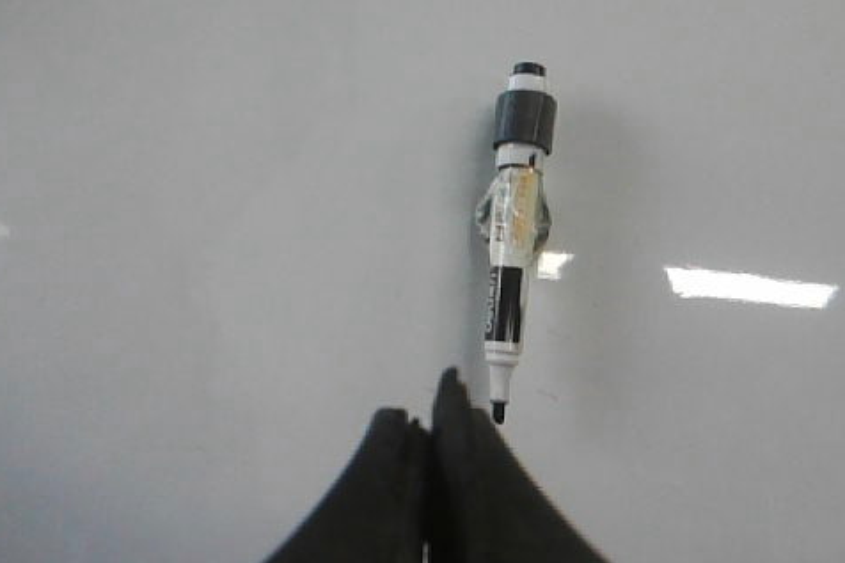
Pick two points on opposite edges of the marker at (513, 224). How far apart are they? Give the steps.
Physical size ~ 13.5 cm
Edge pixels: (504, 411), (521, 63)
Size in pixels = sqrt((521 - 504)**2 + (411 - 63)**2) = 348 px
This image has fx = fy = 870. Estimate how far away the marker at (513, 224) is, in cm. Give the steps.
Distance = focal length * physical size / size in pixels = 870 * 13.5 / 348 = 33.8 cm
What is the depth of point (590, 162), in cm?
36.2
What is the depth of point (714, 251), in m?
0.357
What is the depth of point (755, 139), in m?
0.361
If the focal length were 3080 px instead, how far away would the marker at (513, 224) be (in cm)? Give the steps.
Distance = focal length * physical size / size in pixels = 3080 * 13.5 / 348 = 119.5 cm
